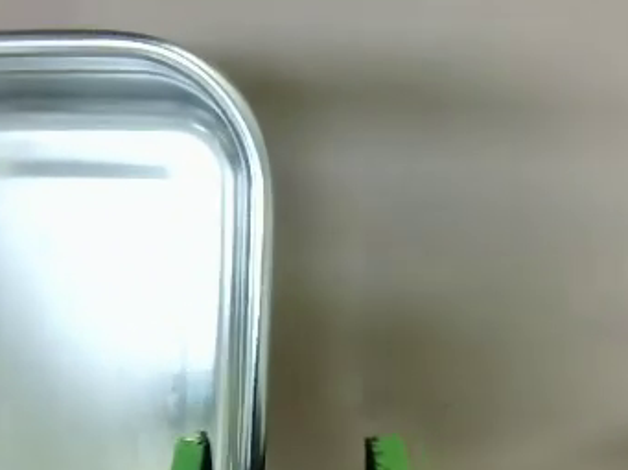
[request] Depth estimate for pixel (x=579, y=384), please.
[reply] 0.176 metres from the camera.
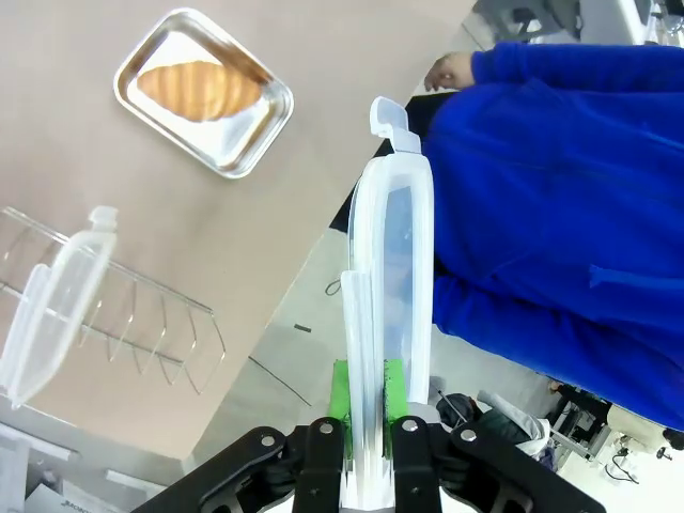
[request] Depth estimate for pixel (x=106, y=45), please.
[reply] 0.329 metres from the camera.
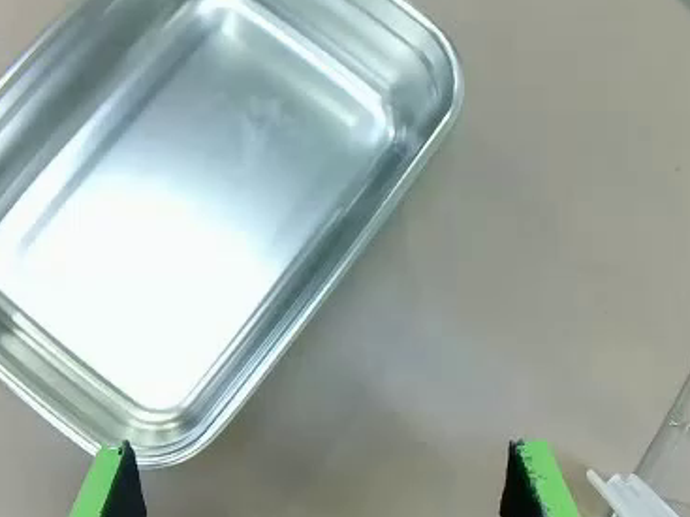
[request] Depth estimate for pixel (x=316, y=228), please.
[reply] 0.265 metres from the camera.
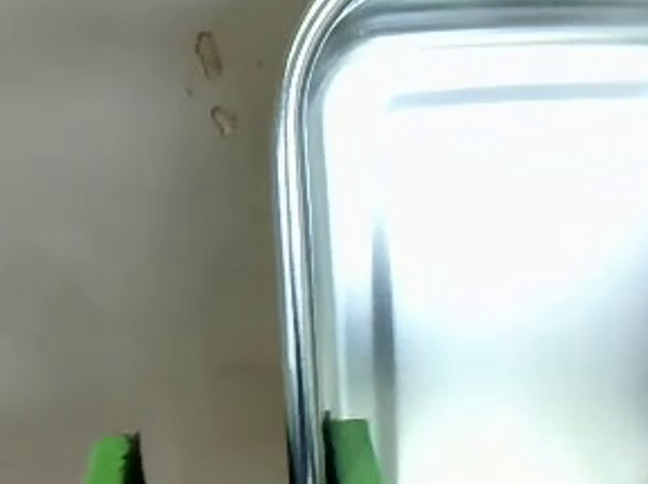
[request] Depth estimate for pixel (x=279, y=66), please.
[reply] 0.169 metres from the camera.
